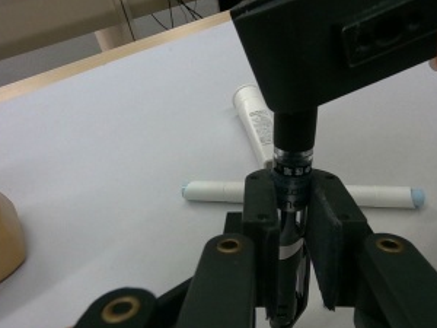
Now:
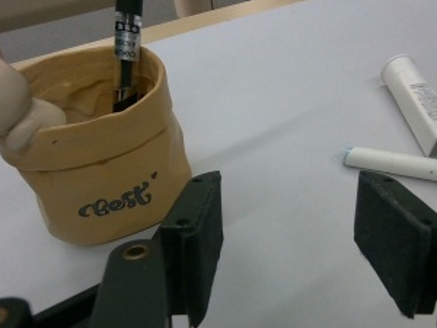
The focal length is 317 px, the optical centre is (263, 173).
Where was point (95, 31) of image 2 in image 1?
[14, 77]
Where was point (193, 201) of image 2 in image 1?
on the gripper
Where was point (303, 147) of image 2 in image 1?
[151, 187]
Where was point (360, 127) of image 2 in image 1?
[210, 158]
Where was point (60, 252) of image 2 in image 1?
out of view
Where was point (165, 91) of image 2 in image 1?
out of view
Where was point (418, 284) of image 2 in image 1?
on the gripper
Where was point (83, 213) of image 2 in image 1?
out of view
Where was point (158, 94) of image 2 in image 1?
out of view
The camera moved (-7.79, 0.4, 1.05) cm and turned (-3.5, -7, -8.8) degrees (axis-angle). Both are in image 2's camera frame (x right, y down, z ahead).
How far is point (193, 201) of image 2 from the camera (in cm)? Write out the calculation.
In image 1: it moves with the camera, so can't triangulate
Depth ≈ 8.4 cm
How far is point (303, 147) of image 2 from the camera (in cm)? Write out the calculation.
In image 1: (151, 187)
Lens distortion: small
Corrected for the turn = (151, 187) rotated by (3.5, 7, 8.8) degrees = (193, 154)
Parallax in x = 193 - 303 = -110 px
Pixels from centre = 193 - 263 = -70 px
Depth = (focal length · move right - pixels from centre · move ahead) / parallax = (317 · (-7.79) - (-70) · 1.05) / (-110) = (-2469.43 - (-73.5)) / (-110) = -2395.93 / (-110) = 21.8 cm
